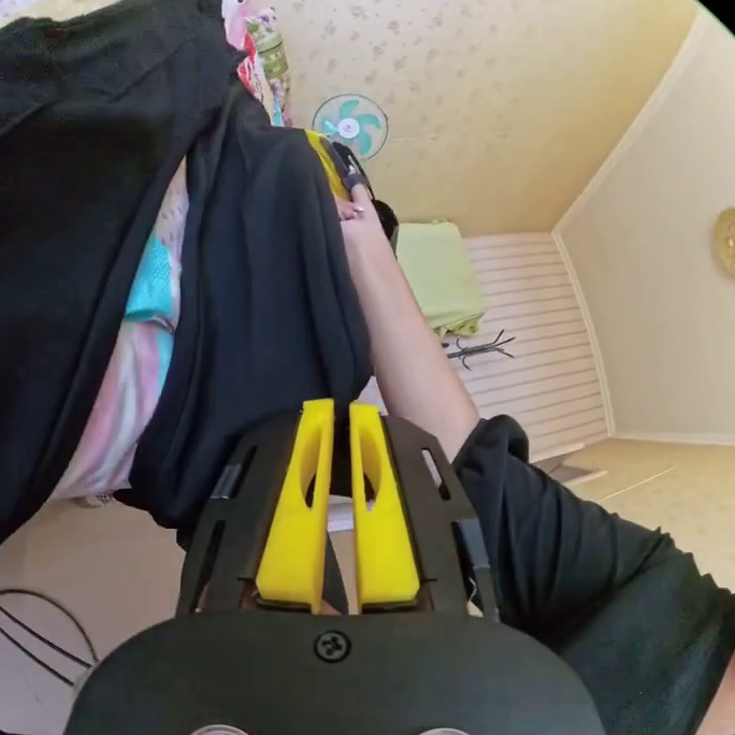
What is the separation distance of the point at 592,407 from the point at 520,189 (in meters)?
2.04

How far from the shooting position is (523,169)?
187.8 cm

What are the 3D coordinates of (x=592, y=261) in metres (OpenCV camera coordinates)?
(2.109, -1.058, 2.362)

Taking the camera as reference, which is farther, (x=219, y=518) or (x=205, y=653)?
(x=219, y=518)

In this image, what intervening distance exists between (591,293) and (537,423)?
140.0 cm

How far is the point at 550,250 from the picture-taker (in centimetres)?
270.2

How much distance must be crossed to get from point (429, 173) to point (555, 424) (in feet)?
7.38

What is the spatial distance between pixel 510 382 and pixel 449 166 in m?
1.73

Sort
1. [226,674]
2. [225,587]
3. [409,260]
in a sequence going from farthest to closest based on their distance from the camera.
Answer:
[409,260], [225,587], [226,674]

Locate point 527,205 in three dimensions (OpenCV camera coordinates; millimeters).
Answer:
(1400, -1452, 2309)

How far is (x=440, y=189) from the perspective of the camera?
203.9cm

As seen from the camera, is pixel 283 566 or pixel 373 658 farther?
pixel 283 566

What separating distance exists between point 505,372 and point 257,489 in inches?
104.84

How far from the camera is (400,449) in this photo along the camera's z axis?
9.7cm

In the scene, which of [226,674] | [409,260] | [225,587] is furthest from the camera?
[409,260]

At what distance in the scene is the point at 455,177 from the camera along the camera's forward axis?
76.28 inches

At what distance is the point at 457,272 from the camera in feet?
7.64

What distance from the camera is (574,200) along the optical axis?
225.9 centimetres

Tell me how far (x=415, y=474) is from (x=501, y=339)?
2690 millimetres

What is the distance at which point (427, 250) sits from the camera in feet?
7.57

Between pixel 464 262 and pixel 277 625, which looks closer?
pixel 277 625

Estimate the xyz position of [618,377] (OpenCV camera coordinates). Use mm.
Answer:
(2343, 7, 2299)

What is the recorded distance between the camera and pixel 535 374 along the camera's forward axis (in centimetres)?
246.8
